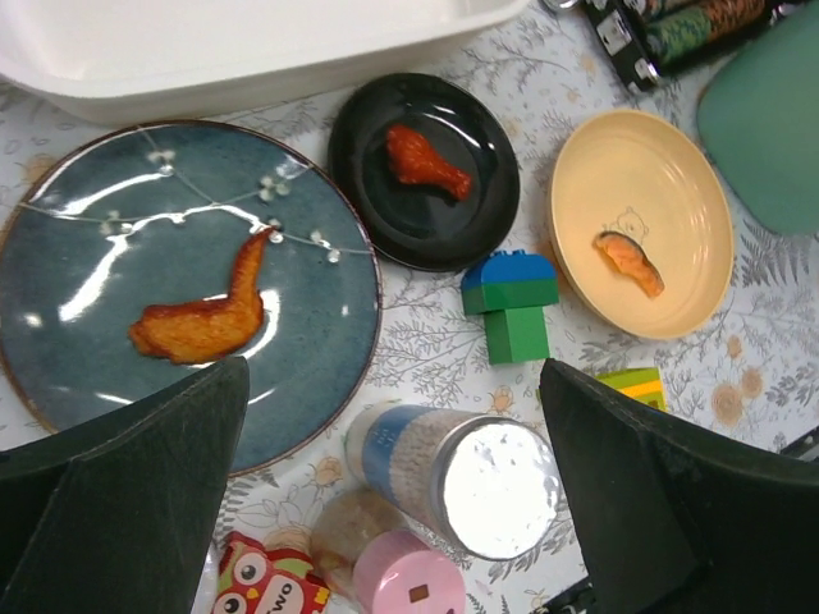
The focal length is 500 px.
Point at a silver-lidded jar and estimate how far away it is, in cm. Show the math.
Position in the image: (474, 476)
Opposite edges: (426, 525), (481, 414)
Apparent span = √((481 − 426)² + (525 − 414)²) = 124 px
Actual span ≈ 5.3 cm
Distance = focal length × actual span / apparent span = 500 × 5.3 / 124 = 21.4 cm
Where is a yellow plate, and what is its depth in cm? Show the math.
Position in the image: (632, 178)
Opposite edges: (612, 111), (668, 337)
Apparent span = √((668 − 612)² + (337 − 111)²) = 233 px
Actual span ≈ 19.7 cm
Distance = focal length × actual span / apparent span = 500 × 19.7 / 233 = 42.3 cm
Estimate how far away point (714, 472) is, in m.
0.069
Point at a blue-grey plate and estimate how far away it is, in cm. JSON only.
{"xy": [81, 278], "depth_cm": 28.2}
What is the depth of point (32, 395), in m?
0.255
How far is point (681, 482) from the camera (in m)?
0.076
